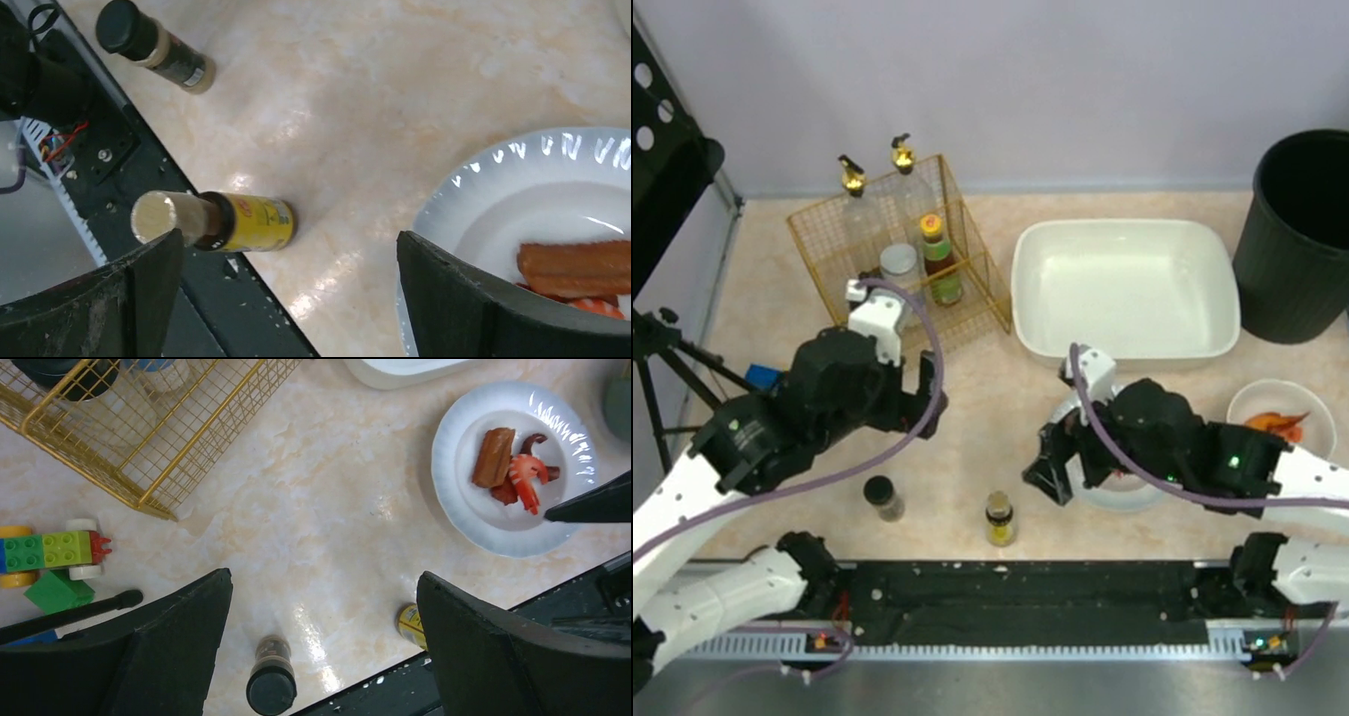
<question>How much distance lies between the small yellow-labelled bottle located at (252, 222) and the spot at (205, 148), point to point?</question>
<answer>14.4 centimetres.</answer>
<question>How far from the camera would you say the spot at (200, 172) is?</question>
<answer>35.9 centimetres.</answer>
<question>Which is closer to the camera if you compare the spot at (409, 291) and the small yellow-labelled bottle located at (252, 222)?</question>
<answer>The spot at (409, 291).</answer>
<question>The spot at (27, 170) to the spot at (409, 291), how far?</question>
<answer>47.3 centimetres.</answer>
